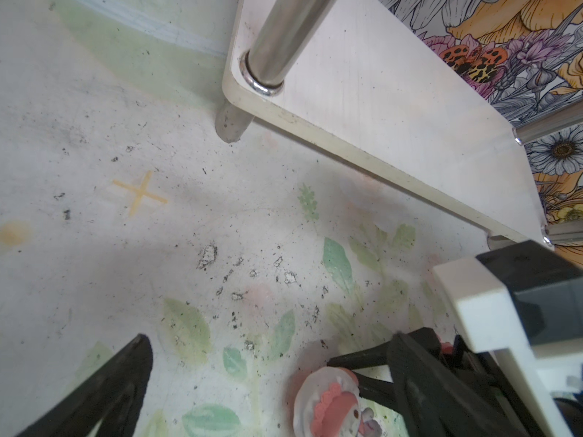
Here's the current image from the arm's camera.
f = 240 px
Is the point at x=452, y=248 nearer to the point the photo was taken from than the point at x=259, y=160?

Nope.

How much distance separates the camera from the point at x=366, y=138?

19.6 cm.

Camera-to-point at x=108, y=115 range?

15.3 cm.

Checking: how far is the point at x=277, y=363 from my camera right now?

18.2 cm.

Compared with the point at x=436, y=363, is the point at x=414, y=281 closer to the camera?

Nope.

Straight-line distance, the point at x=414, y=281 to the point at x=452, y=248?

11.0 cm.

